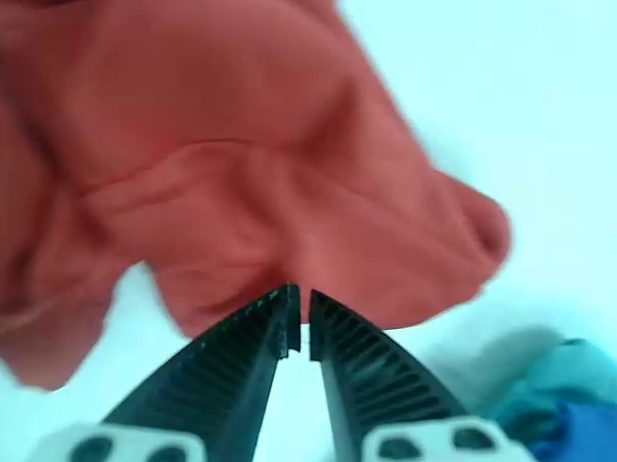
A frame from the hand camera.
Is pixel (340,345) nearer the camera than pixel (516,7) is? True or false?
True.
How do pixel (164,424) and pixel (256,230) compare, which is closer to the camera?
Pixel (164,424).
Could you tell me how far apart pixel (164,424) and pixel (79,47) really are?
4.5 inches.
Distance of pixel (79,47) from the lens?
5.5 inches.
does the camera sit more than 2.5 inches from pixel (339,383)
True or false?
True.
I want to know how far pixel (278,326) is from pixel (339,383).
1.2 inches.
